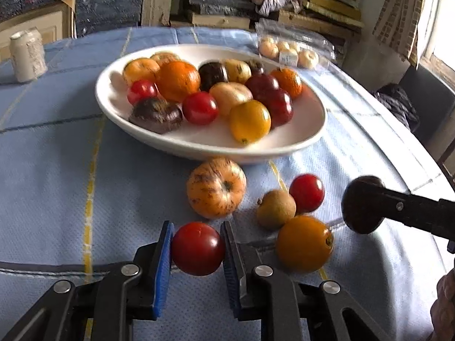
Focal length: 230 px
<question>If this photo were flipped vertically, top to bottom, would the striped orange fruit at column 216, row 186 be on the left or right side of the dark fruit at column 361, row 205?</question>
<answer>left</answer>
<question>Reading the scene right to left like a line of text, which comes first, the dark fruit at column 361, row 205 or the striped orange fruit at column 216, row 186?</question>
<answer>the dark fruit</answer>
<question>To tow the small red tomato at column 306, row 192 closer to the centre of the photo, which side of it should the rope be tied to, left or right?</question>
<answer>left</answer>
